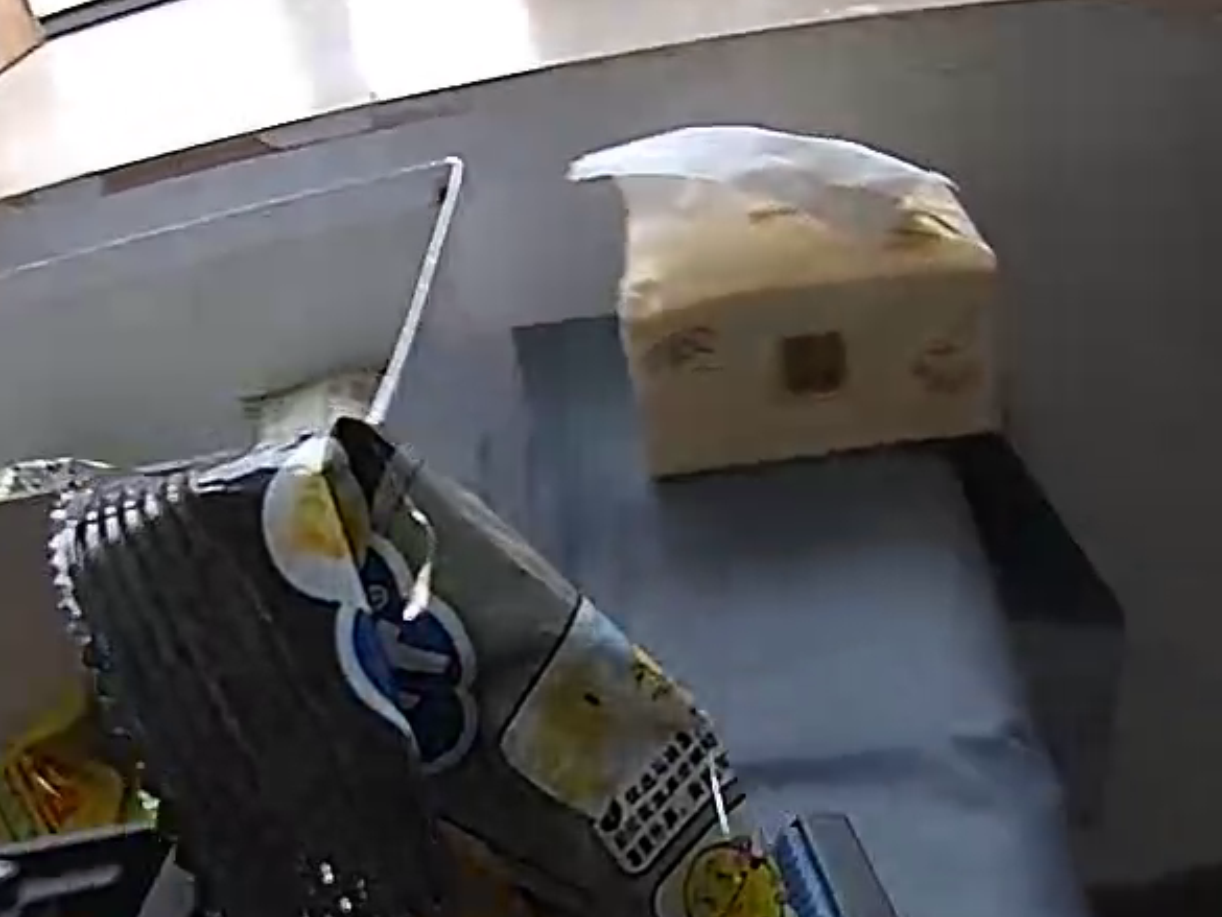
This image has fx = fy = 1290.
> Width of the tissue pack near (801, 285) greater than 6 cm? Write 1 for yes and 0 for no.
1
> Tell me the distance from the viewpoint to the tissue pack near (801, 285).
43 cm.
